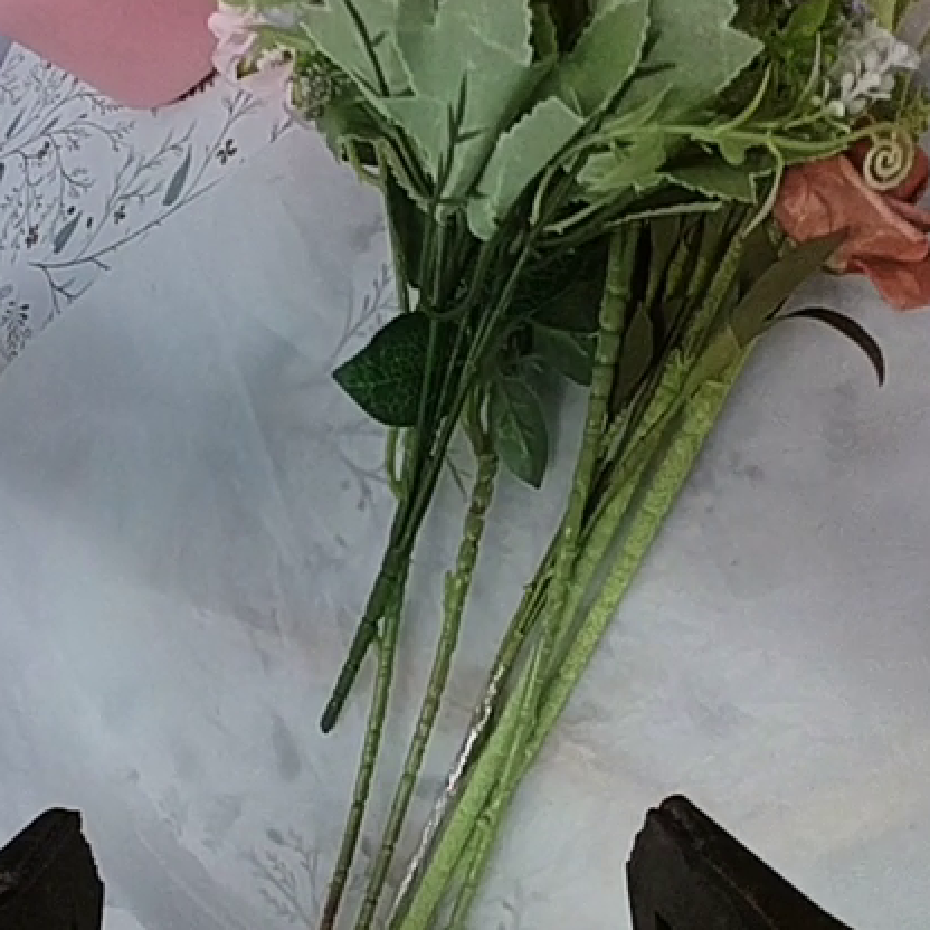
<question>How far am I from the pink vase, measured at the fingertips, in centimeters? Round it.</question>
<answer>roughly 37 centimeters</answer>
